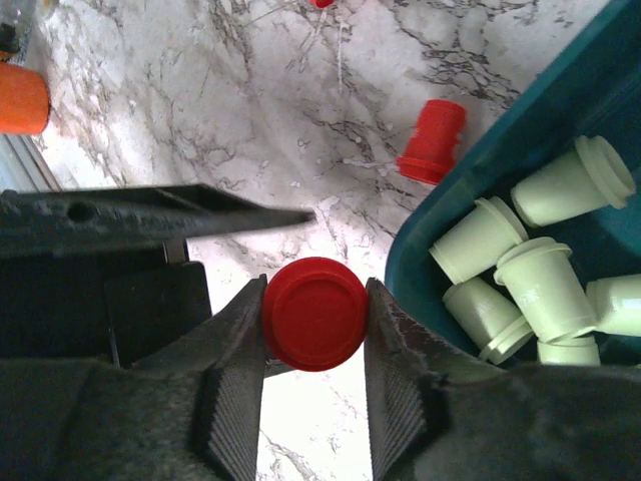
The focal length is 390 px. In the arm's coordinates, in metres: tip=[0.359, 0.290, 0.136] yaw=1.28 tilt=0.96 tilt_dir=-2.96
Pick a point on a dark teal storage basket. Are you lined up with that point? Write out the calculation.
Dark teal storage basket: pixel (586, 94)
Going straight down, the gripper lands at: (419, 260)
Offset right in the picture ≈ 0.087 m
Offset up in the picture ≈ 0.086 m
Picture right, in the arm's axes = (cos(yaw), sin(yaw)) = (cos(1.28), sin(1.28)) = (0.287, 0.958)
Picture up, in the arm's axes = (-sin(yaw), cos(yaw)) = (-0.958, 0.287)
Move = offset right × picture right + offset up × picture up = 0.087 × (0.287, 0.958) + 0.086 × (-0.958, 0.287) = (-0.057, 0.108) m
Goal = tip + move = (0.359, 0.290) + (-0.057, 0.108) = (0.302, 0.398) m
Length of the move = √((-0.057)² + 0.108²) = 0.122 m
Lined up (within 0.02 m)? 0.122 ≥ 0.02, so no
